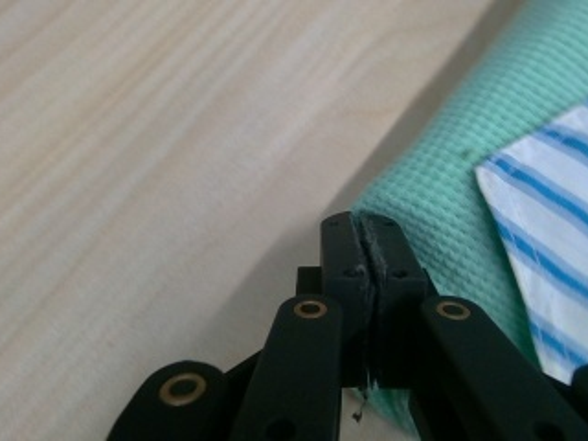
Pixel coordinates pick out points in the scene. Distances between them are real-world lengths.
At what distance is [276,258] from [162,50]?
0.261 feet

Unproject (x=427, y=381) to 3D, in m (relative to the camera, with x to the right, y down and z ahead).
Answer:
(0.024, 0.029, 0.069)

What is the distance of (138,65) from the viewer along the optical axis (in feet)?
0.437

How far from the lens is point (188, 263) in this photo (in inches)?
4.56

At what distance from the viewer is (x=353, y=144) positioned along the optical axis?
4.94 inches

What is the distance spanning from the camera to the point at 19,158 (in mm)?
125

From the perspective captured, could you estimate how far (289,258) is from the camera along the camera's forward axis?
116 mm

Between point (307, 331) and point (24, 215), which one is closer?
point (307, 331)

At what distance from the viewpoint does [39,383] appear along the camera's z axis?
108mm

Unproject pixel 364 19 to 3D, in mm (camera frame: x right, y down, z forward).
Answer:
(25, -71, 138)

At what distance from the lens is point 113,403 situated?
107 mm

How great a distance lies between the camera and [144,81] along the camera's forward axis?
132 mm

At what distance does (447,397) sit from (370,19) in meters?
0.125

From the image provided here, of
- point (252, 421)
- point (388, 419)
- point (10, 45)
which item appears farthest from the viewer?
point (10, 45)

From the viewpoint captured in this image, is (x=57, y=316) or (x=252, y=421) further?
(x=57, y=316)

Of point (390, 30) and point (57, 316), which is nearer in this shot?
point (57, 316)

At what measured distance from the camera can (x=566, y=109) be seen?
0.103 metres

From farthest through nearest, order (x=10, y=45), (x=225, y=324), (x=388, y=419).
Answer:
(x=10, y=45), (x=225, y=324), (x=388, y=419)

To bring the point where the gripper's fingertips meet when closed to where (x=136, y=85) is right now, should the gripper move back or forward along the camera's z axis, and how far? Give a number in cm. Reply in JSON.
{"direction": "forward", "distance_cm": 1.9}

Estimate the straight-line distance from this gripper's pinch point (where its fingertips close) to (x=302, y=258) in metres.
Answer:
0.016

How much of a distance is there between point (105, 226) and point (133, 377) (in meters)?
0.043

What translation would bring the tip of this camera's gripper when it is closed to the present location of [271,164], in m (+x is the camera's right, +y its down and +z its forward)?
(-0.024, -0.025, 0.011)

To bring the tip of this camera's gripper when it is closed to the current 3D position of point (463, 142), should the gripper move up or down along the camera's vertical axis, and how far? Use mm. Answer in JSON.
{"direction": "up", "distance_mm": 27}

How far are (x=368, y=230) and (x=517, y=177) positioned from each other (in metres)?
0.040

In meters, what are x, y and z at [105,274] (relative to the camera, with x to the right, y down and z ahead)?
(-0.053, 0.015, 0.115)

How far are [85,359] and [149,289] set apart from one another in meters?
0.024

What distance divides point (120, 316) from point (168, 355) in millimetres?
17
